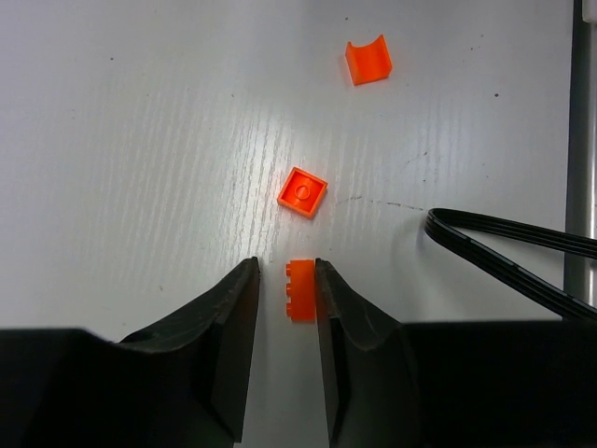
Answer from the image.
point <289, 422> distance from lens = 14.6 cm.
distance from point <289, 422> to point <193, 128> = 12.9 cm.
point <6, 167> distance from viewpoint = 15.5 cm.
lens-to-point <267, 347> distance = 14.9 cm.
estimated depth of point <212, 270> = 15.2 cm.
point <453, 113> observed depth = 16.0 cm.
